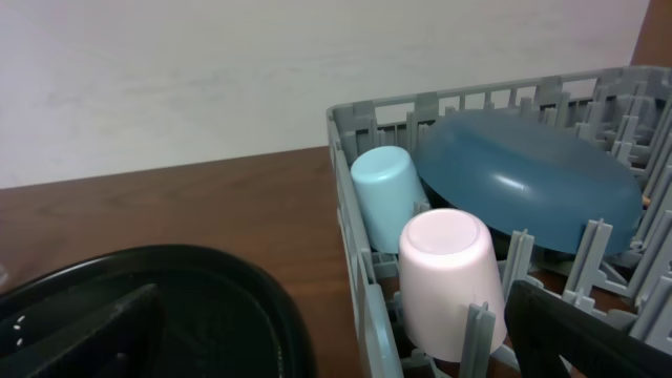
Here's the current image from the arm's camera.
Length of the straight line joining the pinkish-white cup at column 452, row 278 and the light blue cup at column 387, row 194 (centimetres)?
The light blue cup at column 387, row 194 lies at a distance from the pinkish-white cup at column 452, row 278 of about 11.4 cm.
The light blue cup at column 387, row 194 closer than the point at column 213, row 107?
yes
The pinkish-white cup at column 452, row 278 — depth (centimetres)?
Judging by eye, the pinkish-white cup at column 452, row 278 is 19.8 cm from the camera.
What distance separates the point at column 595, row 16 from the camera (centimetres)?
Looking through the camera, the point at column 595, row 16 is about 54.7 cm away.
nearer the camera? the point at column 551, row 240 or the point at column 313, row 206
Checking the point at column 551, row 240 against the point at column 313, row 206, the one with less depth is the point at column 551, row 240.
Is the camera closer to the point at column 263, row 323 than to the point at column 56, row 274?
yes
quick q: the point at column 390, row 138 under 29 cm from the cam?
no
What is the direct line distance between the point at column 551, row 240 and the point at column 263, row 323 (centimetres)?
Between the point at column 551, row 240 and the point at column 263, row 323, the distance is 24.2 cm.
